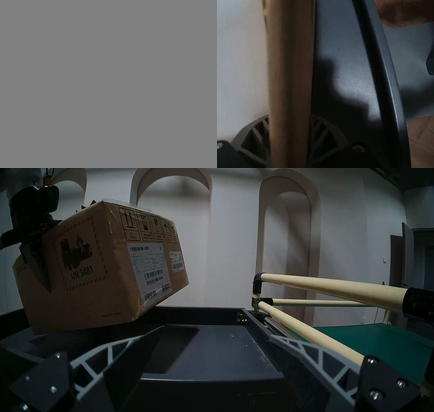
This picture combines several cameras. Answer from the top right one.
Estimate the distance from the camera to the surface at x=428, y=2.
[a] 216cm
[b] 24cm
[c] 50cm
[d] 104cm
d
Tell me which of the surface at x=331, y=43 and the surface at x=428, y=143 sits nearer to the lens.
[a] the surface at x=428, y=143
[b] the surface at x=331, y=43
b
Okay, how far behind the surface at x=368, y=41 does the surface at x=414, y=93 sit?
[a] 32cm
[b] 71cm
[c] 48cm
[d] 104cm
b
